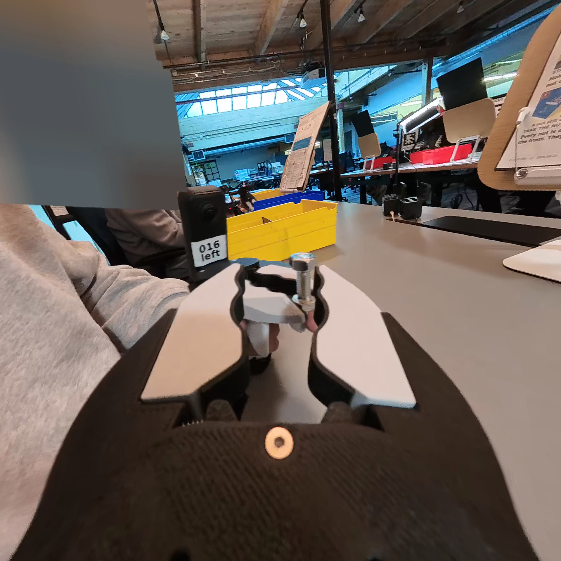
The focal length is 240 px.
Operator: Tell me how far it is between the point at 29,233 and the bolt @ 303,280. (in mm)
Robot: 298 mm.
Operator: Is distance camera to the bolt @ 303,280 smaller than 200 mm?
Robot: Yep.
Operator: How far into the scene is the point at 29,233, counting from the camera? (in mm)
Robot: 246 mm.
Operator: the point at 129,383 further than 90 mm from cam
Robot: Nope.
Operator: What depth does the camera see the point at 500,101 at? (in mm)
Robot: 2096 mm.
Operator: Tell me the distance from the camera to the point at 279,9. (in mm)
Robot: 3722 mm.
